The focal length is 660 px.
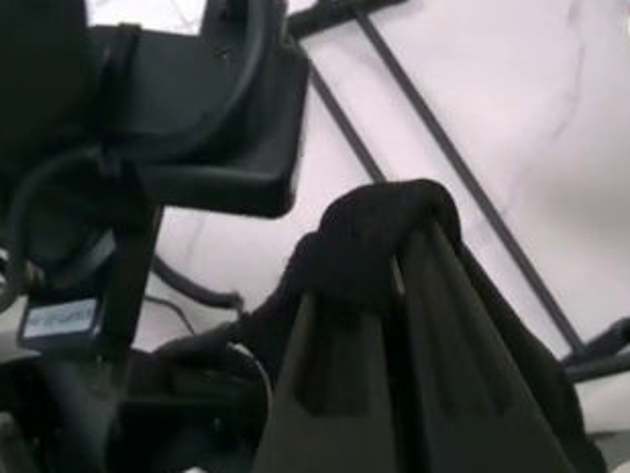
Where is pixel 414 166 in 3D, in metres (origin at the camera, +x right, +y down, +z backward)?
(0.169, -0.119, -1.113)

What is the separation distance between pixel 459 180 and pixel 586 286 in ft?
0.907

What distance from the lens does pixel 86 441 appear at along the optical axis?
64.2cm

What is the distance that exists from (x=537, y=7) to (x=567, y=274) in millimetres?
548

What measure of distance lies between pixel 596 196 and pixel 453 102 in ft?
1.000

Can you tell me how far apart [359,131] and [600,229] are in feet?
1.495

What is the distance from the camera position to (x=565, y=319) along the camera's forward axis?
1073mm

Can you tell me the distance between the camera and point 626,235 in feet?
3.787

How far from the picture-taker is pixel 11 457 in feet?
1.502

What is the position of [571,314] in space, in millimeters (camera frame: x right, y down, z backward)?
(422, 129, -1081)

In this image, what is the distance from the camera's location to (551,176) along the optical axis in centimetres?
116.3

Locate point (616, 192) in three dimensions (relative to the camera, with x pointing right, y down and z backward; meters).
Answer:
(0.543, -0.079, -1.180)

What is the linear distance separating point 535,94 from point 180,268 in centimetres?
72.3

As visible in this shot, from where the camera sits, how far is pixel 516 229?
1.115 metres

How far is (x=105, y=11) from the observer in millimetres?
1084

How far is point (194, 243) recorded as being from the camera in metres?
0.989

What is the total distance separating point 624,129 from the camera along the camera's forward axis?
4.042 ft

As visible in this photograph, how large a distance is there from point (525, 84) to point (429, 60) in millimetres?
189
